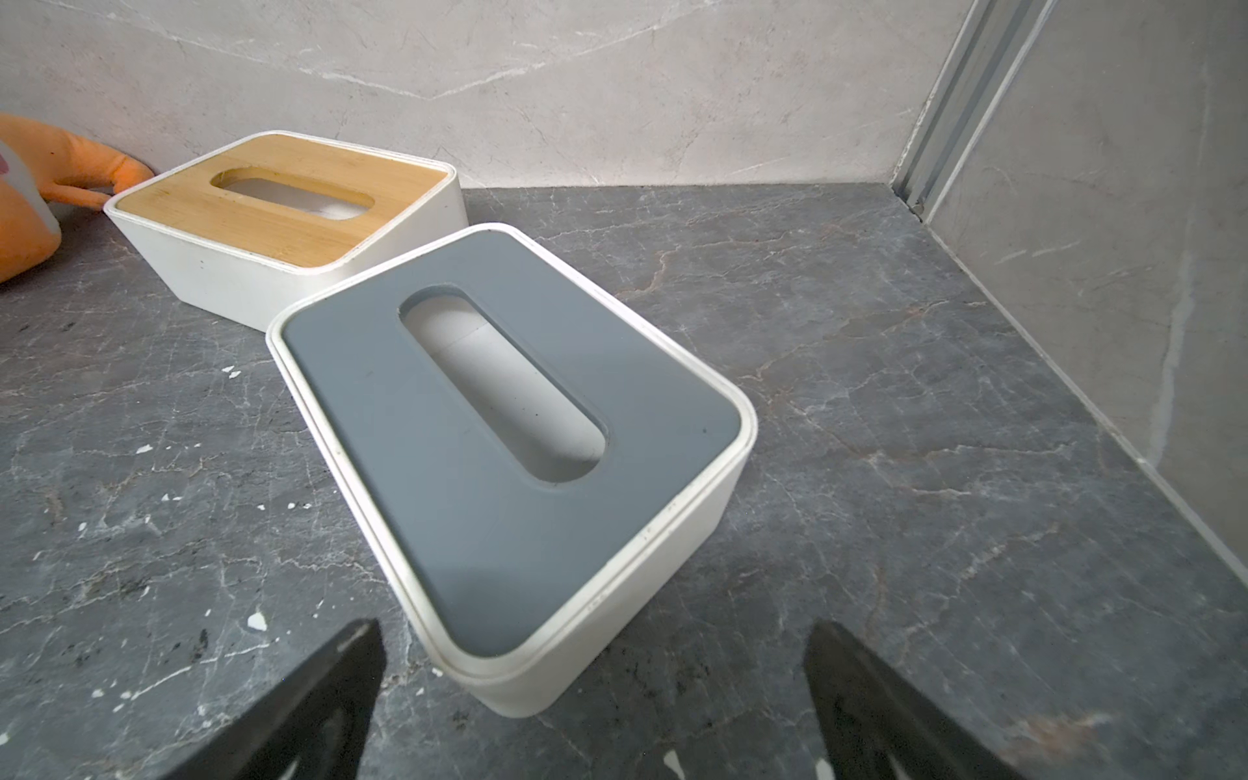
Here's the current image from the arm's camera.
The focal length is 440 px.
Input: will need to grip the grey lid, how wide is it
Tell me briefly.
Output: The physical width of the grey lid comes out to 4.5 inches.
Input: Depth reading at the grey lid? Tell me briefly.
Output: Looking through the camera, the grey lid is about 5.0 inches away.
